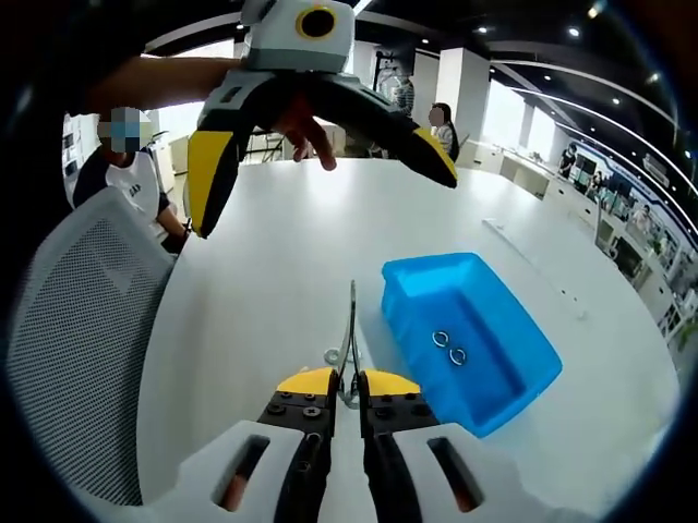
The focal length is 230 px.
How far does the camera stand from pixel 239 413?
0.14 m

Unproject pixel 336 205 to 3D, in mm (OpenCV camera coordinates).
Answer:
(-27, -113, 417)

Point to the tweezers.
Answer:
[349,320]

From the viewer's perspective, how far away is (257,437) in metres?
0.05

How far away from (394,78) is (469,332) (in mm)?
2016

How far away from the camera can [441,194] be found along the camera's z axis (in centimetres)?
52.5

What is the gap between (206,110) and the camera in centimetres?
8.1

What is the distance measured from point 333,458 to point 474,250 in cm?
34.9

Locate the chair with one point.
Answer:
[76, 328]

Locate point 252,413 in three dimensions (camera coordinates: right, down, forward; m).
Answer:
(-0.076, 0.113, 0.139)

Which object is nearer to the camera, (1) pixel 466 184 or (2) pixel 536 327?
(2) pixel 536 327

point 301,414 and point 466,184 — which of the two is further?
point 466,184

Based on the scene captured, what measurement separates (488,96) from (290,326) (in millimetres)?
5086

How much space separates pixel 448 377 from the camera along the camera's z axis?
125 mm

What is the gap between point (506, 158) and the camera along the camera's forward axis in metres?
2.27

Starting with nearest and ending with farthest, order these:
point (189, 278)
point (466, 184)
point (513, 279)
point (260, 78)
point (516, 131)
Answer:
1. point (260, 78)
2. point (189, 278)
3. point (513, 279)
4. point (466, 184)
5. point (516, 131)

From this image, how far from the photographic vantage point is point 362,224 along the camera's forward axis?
367mm

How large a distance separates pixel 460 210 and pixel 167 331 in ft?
1.82

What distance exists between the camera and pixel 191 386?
14.4cm
